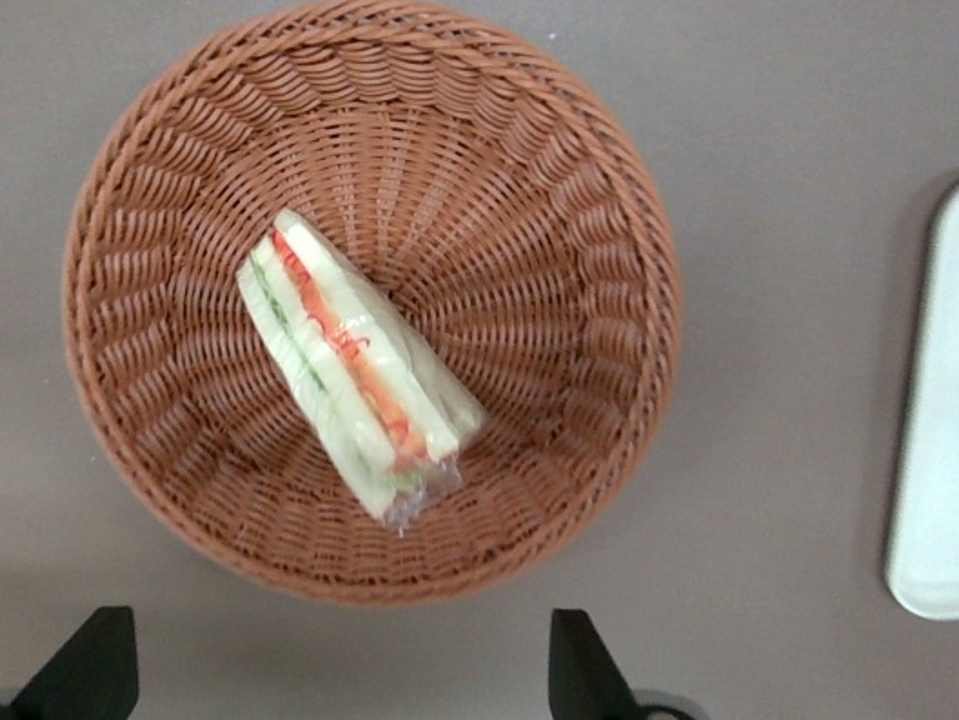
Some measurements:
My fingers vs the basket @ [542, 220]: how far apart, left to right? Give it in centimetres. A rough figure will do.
right 8
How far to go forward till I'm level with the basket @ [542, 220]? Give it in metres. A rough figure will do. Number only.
0.21
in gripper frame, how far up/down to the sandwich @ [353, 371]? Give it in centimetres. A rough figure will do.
up 4
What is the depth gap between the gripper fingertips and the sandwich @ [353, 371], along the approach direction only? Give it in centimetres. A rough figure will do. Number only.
14
